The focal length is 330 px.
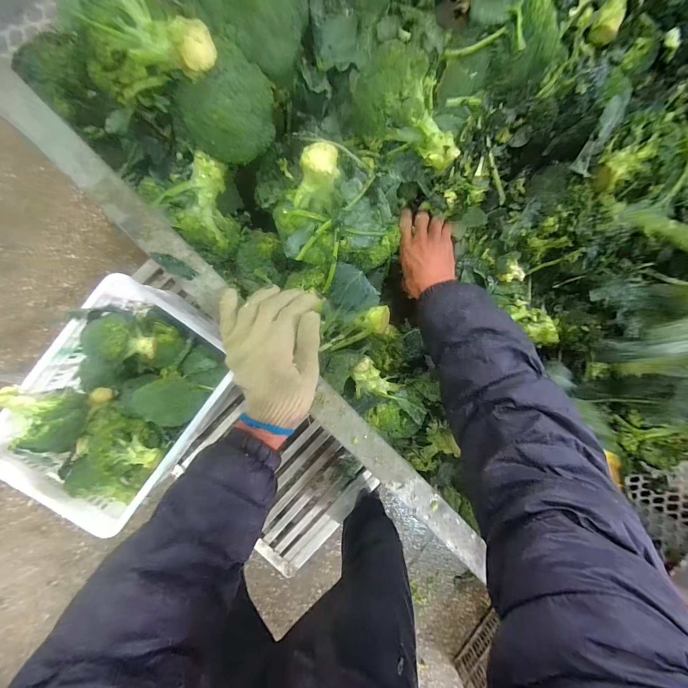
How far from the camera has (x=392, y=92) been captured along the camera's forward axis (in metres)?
0.389

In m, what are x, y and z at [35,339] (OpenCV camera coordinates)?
(-1.018, -0.015, 1.103)

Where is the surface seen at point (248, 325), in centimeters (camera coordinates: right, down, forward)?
(-10.0, -2.0, 35.1)

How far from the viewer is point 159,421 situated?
79.3cm

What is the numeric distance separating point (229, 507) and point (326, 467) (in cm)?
84.1

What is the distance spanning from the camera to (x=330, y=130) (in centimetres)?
45.2

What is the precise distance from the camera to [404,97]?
16.35 inches

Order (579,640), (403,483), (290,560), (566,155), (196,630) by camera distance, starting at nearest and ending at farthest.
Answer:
(579,640) < (196,630) < (403,483) < (566,155) < (290,560)

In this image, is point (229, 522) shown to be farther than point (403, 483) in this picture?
No

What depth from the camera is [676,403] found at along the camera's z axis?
563mm

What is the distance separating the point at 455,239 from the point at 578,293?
0.255 m

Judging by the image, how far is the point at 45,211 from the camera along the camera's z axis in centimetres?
106.3

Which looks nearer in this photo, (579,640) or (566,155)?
(579,640)

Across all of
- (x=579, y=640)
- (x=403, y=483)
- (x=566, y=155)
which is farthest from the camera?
(x=566, y=155)

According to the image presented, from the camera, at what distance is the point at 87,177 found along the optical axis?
0.351m

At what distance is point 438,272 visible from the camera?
1.559 ft

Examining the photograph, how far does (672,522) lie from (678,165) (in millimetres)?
533

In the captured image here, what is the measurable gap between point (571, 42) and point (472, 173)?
28.5 cm

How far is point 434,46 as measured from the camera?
1.315ft

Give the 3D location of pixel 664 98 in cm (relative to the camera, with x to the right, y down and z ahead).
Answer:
(50.4, -38.6, 52.6)

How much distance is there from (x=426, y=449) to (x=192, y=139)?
1.846 feet

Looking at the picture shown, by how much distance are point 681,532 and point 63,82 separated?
3.269ft
